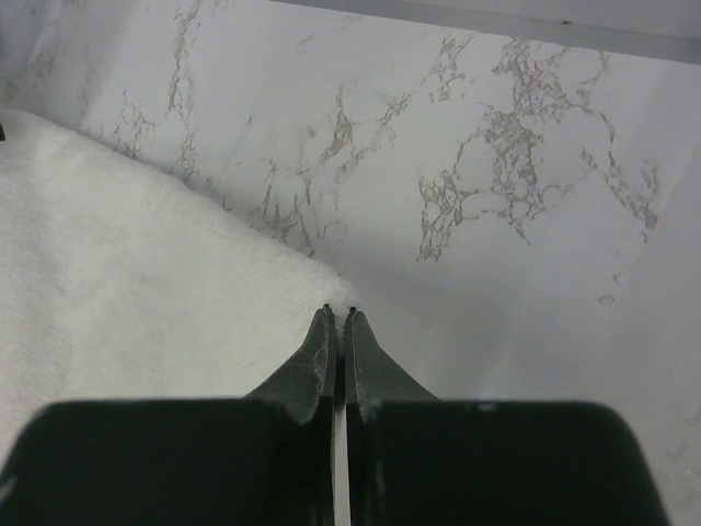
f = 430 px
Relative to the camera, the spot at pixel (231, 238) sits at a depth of 0.25m.
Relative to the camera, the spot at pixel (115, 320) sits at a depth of 0.29m.
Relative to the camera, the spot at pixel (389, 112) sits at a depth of 0.26m.
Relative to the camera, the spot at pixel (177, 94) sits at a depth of 0.32m.
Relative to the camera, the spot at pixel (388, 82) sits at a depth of 0.26m.
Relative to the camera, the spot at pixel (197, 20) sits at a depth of 0.33m.
